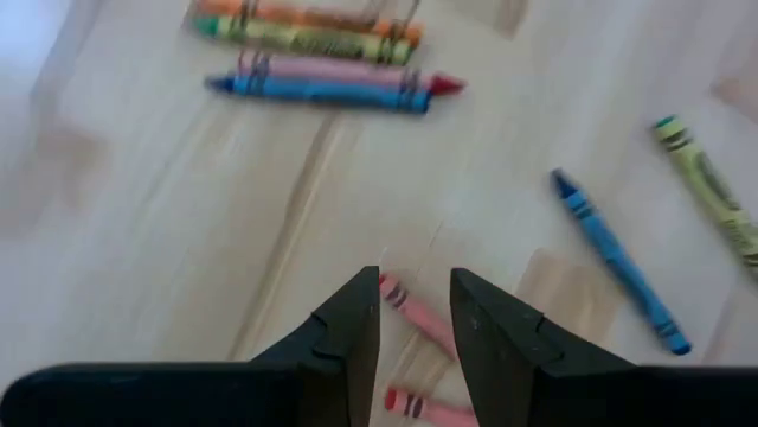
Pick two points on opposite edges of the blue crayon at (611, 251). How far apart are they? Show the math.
Actual size ~ 9.4 cm
Opposite edges: (553, 171), (685, 353)
Size in pixels = sqrt((685 - 553)**2 + (353 - 171)**2) = 225 px
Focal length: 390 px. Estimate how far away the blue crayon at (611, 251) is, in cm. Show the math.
Distance from the camera = focal length * actual size / size in pixels = 390 * 9.4 / 225 = 16.3 cm
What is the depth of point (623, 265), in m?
0.159
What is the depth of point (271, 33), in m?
0.154
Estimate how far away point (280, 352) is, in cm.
6.1
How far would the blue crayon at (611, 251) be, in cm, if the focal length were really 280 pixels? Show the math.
Distance from the camera = focal length * actual size / size in pixels = 280 * 9.4 / 225 = 11.7 cm
